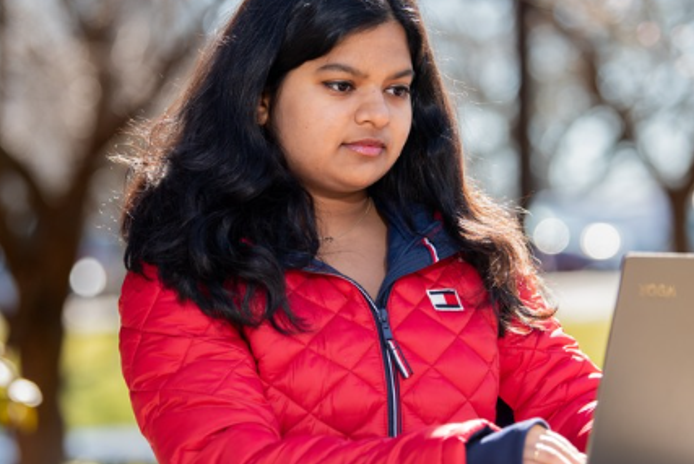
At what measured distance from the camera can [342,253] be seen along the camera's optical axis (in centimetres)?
284

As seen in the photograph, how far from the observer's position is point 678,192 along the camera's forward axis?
1325 cm

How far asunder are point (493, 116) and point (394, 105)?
18838mm

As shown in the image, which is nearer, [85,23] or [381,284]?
[381,284]

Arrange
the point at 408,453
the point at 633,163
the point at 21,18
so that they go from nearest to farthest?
the point at 408,453
the point at 21,18
the point at 633,163

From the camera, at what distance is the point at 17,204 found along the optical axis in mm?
10251

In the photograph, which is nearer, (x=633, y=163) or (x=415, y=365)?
(x=415, y=365)

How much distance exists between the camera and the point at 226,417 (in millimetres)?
2409

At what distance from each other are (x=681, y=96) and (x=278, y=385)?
14.1 meters

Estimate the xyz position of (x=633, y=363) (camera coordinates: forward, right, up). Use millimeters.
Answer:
(1987, 399, -184)

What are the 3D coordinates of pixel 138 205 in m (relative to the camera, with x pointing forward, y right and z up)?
(2.76, -0.40, 0.05)

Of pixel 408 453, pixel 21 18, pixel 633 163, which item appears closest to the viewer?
pixel 408 453

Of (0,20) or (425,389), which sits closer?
(425,389)

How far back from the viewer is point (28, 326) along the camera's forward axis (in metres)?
8.48

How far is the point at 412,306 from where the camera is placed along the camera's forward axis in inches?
106

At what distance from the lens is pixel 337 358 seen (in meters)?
2.58

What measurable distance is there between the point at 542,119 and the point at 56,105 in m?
11.0

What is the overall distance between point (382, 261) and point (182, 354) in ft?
1.66

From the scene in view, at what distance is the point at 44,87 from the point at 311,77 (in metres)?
12.6

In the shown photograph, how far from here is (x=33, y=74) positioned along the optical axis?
14.3m

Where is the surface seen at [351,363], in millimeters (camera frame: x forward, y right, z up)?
(2586, 9, -237)

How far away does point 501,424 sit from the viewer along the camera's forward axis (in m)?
2.89

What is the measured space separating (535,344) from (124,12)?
25.8 ft
